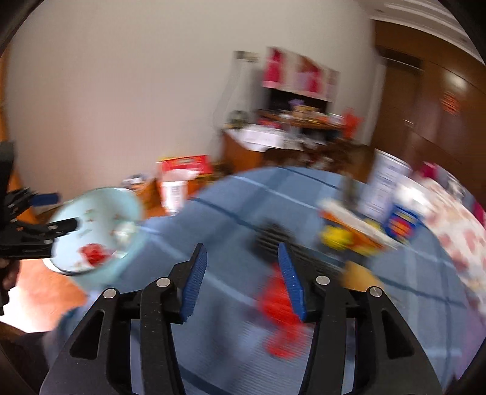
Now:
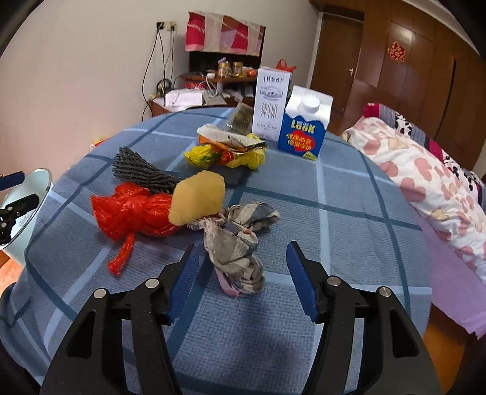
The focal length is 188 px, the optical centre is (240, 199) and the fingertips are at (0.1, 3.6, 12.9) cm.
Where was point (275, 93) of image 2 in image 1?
[391, 181]
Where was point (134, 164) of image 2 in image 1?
[284, 242]
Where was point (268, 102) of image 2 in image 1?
[383, 187]
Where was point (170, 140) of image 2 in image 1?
[291, 206]
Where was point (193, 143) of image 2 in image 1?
[313, 214]
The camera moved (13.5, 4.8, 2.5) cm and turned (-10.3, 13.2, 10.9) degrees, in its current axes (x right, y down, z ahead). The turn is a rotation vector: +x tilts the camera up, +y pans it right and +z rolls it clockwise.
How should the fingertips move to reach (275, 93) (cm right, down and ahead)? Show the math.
Same point in image 1: (391, 181)
Lens distortion: too large to triangulate
Depth by eye ≈ 27.5 cm
Right of the camera ≈ 5.9 cm
Down from the camera ≈ -17.7 cm
Offset = (right, down, depth) − fingertips = (5.9, -17.7, 27.5) − (0.1, 3.6, 12.9) = (5.8, -21.3, 14.6) cm
Between the fingers? no
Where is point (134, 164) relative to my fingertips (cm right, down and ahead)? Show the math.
Same point in image 1: (284, 242)
Lens distortion: too large to triangulate
Depth by eye ≈ 19.9 cm
Right of the camera ≈ -12.9 cm
Down from the camera ≈ -4.2 cm
Offset = (right, down, depth) − fingertips = (-12.9, -4.2, 19.9) − (0.1, 3.6, 12.9) = (-13.0, -7.8, 7.0) cm
Between the fingers? no
